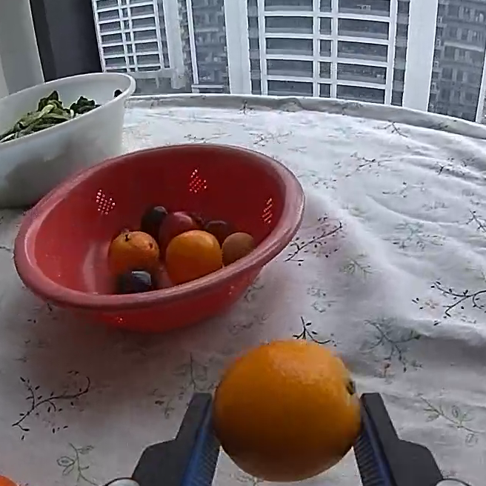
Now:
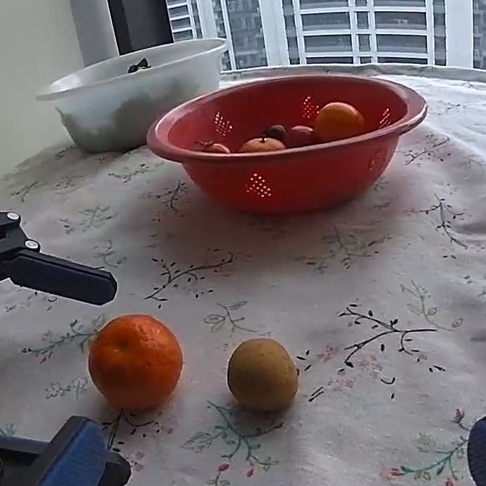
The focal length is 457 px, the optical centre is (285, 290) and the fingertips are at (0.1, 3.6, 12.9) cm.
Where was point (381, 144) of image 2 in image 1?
[239, 273]
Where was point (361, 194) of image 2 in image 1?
[226, 310]
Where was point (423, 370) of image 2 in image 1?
out of view
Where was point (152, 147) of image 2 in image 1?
[15, 264]
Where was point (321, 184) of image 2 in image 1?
[174, 317]
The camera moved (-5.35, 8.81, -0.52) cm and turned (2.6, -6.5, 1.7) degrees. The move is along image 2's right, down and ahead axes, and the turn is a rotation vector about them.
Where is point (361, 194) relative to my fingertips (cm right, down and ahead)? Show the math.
In image 1: (226, 310)
Lens distortion: small
Without the rotation = (226, 310) rotated by (-2.6, 6.5, -1.7) degrees = (279, 332)
Disparity in y = 332 − 194 = 138 px
Pixels from centre = 332 − 290 = 42 px
Depth = (focal length × move down − pixels from centre × move ahead) / disparity = (457 × 8.81 − 42 × (-0.52)) / 138 = (4026.17 − (-21.84)) / 138 = 4048.01 / 138 = 29.3 cm
Right of the camera ≈ 5.0 cm
Down from the camera ≈ -6.3 cm
Offset = (right, down, depth) − fingertips = (5.0, -6.3, 29.3) − (0.1, 3.6, 12.9) = (4.9, -9.9, 16.4) cm
Would closing now pinch that exact spot? no
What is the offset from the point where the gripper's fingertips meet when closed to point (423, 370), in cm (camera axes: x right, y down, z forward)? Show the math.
In image 1: out of view, so can't triangulate
Estimated depth ≈ 17.5 cm
Right of the camera ≈ 5.5 cm
Down from the camera ≈ 3.2 cm
Offset = (right, down, depth) − fingertips = (5.5, 3.2, 17.5) − (0.1, 3.6, 12.9) = (5.4, -0.4, 4.6) cm
Would closing now pinch that exact spot? no
